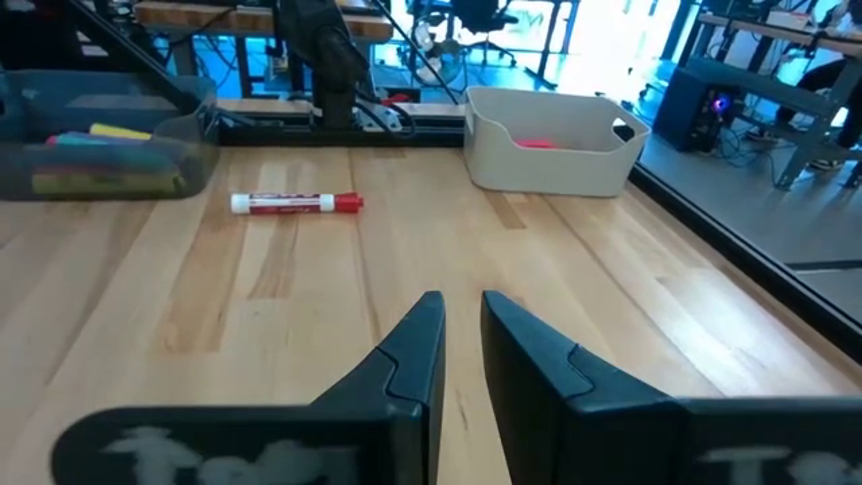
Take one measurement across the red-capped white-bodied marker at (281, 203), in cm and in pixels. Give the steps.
True size ≈ 12.0 cm
Edges: (230, 204), (362, 202)
Size in pixels = √((362 - 230)² + (204 - 202)²) = 132 px
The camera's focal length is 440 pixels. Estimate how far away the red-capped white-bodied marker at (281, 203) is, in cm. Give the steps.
Distance = focal length × true size / size in pixels = 440 × 12.0 / 132 = 40.0 cm
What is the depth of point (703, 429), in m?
0.036
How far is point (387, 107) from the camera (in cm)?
60.0
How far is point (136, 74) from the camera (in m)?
0.468
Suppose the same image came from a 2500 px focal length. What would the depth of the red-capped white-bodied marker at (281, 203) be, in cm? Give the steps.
Distance = focal length × true size / size in pixels = 2500 × 12.0 / 132 = 227.3 cm
